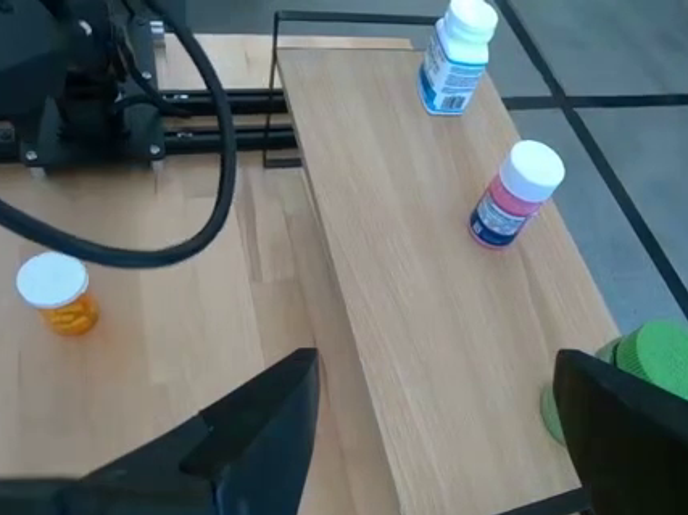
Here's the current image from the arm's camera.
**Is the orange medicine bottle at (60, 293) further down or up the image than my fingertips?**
Up.

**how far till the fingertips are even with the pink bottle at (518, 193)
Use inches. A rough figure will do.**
Roughly 10 in.

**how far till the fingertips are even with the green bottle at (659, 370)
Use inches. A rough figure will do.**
Roughly 5 in.

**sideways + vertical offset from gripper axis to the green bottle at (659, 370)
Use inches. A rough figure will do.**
5 in to the right, 3 in down.

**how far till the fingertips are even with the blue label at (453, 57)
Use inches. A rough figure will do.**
Roughly 14 in.

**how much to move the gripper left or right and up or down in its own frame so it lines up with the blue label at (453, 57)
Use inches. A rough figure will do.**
2 in to the right, 3 in up.

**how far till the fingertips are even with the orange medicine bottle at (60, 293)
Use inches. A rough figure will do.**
Roughly 10 in.

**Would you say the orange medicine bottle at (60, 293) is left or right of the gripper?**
Left.

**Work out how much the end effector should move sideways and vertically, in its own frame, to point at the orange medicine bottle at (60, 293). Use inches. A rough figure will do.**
10 in to the left, 3 in down.

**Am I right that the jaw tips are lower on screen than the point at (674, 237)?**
Yes.

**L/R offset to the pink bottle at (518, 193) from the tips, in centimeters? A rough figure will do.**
8 cm to the right.

